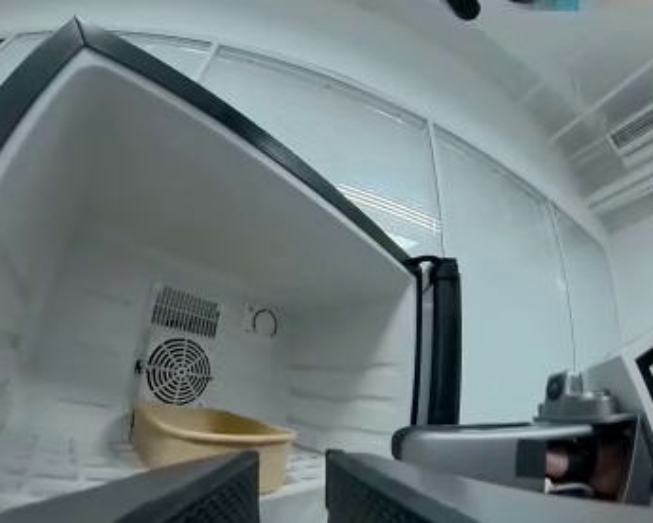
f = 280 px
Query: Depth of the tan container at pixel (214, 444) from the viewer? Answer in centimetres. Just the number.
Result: 15
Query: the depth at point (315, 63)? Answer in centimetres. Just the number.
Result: 127
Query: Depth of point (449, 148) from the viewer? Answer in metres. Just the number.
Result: 1.46
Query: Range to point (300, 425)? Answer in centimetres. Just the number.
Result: 36
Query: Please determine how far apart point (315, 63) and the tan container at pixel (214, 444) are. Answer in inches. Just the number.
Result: 61
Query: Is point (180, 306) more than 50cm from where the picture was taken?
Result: nope
